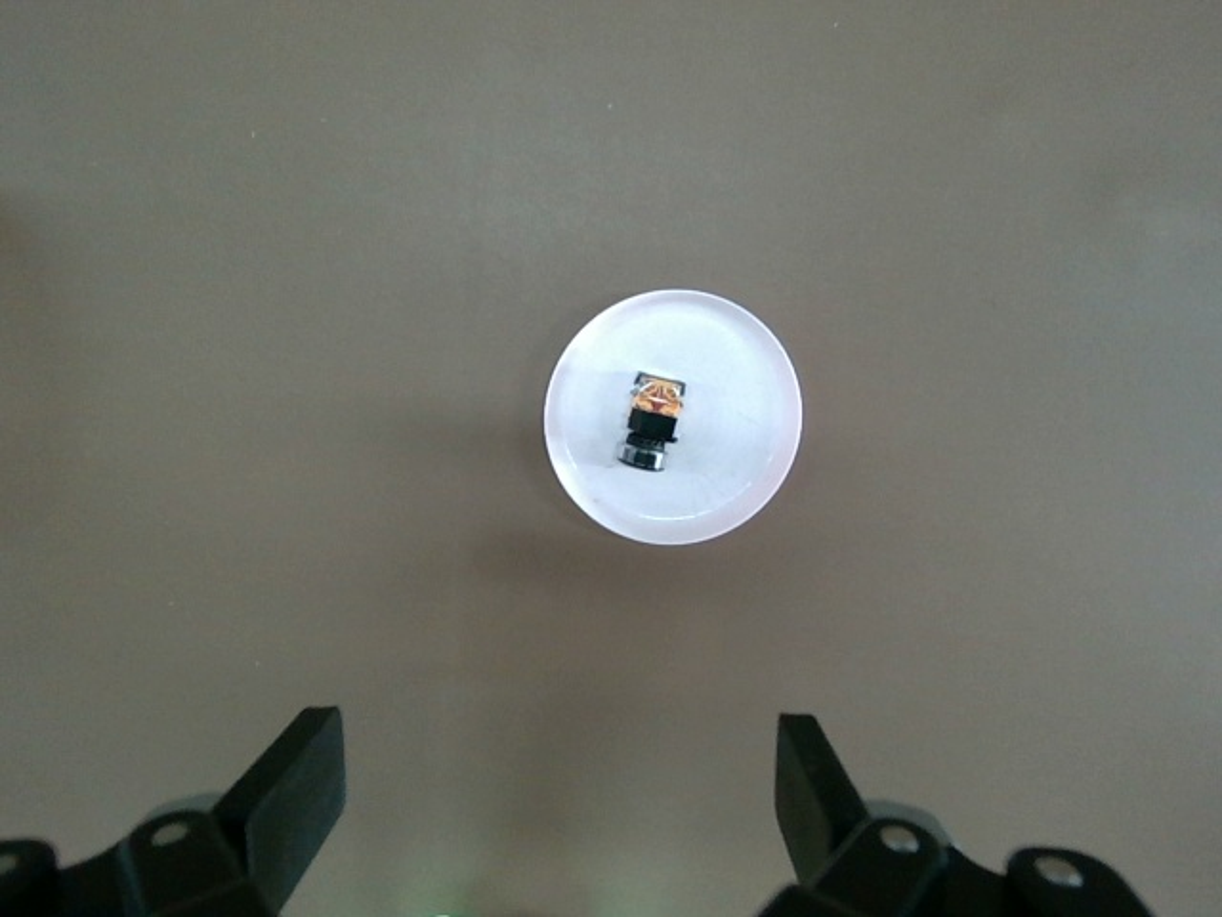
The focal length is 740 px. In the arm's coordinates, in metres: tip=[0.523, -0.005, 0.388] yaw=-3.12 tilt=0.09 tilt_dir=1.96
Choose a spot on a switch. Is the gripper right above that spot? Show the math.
Switch: at (653, 421)
Where the gripper would land: (579, 440)
Offset right in the picture ≈ 0.053 m
Offset up in the picture ≈ 0.016 m
Picture right, in the arm's axes = (cos(yaw), sin(yaw)) = (cos(-3.12), sin(-3.12)) = (-1.000, -0.022)
Picture up, in the arm's axes = (-sin(yaw), cos(yaw)) = (0.022, -1.000)
Move = offset right * picture right + offset up * picture up = 0.053 * (-1.000, -0.022) + 0.016 * (0.022, -1.000) = (-0.053, -0.017) m
New position = tip + move = (0.523, -0.005) + (-0.053, -0.017) = (0.470, -0.022) m
Distance to move = sqrt((-0.053)^2 + (-0.017)^2) = 0.056 m
Lined up (within 0.02 m)? 0.056 >= 0.02, so no
